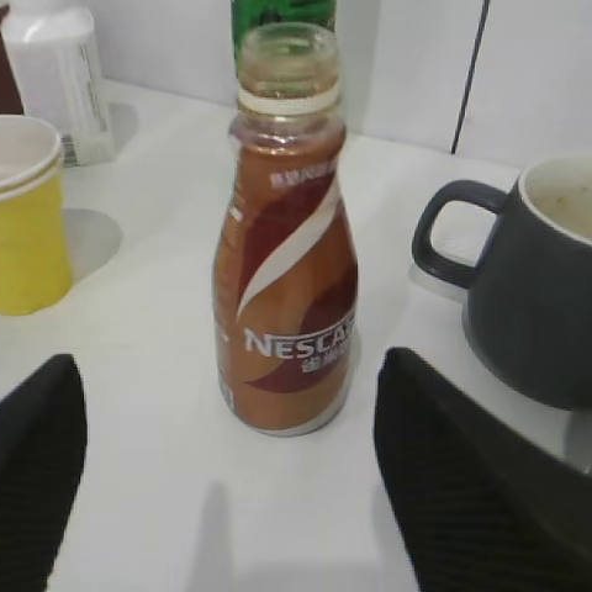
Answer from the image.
(1) What lateral offset do the fingertips have to make up to be aligned with the grey mug @ (551,276)?
Options: 11.0 centimetres right | 11.0 centimetres left
Solution: 11.0 centimetres right
(2) How far to go forward till I'm level with the grey mug @ (551,276)?
Options: 4.2 centimetres | 8.6 centimetres | 17.8 centimetres | 2.0 centimetres
Solution: 8.6 centimetres
